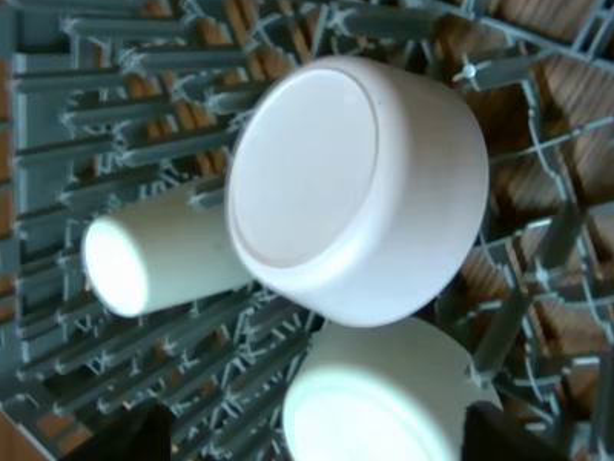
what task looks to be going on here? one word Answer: Dishwashing
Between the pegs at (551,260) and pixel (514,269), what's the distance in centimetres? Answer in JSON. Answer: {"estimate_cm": 3}
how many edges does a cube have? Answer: 12 edges
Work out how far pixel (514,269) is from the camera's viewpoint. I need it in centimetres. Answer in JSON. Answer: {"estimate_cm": 24}
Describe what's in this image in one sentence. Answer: Three pale cups or bowls sit upside down in a gray plastic dish rack with rows of pegs, above a wood-grain surface.
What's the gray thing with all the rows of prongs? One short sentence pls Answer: It's a dish rack, like the ones used in a dishwasher.
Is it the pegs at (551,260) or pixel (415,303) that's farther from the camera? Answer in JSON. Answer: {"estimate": "pegs at (551,260)"}
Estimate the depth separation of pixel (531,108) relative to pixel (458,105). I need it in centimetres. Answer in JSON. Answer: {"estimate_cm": 3}
